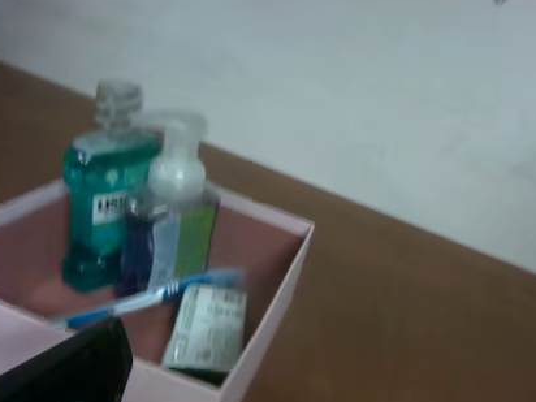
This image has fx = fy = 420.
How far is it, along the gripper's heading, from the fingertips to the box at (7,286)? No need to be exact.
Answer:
0.17 m
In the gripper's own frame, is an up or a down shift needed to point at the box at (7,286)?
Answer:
down
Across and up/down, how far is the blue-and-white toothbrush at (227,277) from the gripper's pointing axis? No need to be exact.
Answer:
0.10 m left / 0.16 m down
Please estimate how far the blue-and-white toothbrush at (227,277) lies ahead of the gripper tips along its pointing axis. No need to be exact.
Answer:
0.24 m
